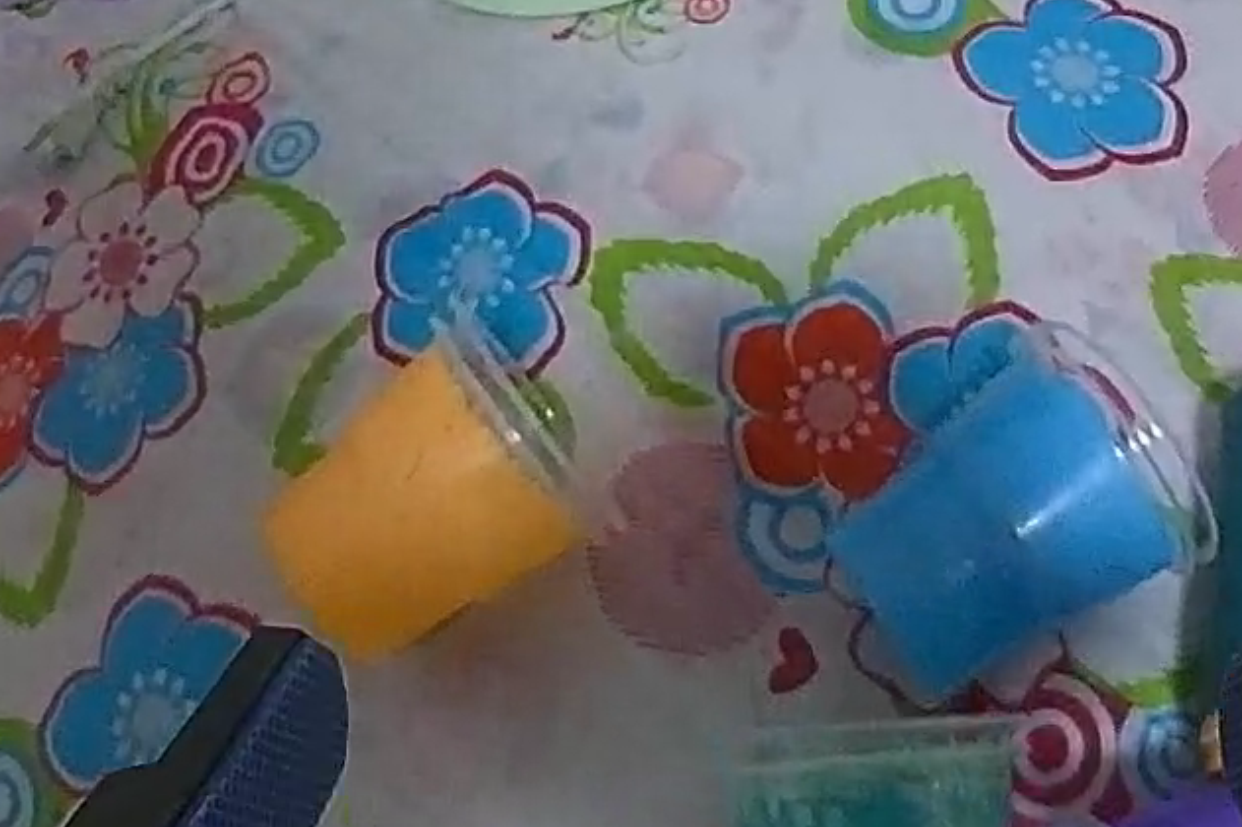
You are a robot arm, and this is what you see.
Prompt: how long is the thing, the blue cup @ <1046, 501>
I need it in m. Return JSON.
Response: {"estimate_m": 0.082}

Prompt: will need to grip the blue cup @ <1046, 501>, how wide is it
I need it in m. Return JSON.
Response: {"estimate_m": 0.058}

Prompt: For my lab report, what is the width of the orange cup @ <434, 501>? I need it in m. Return JSON.
Response: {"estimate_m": 0.059}

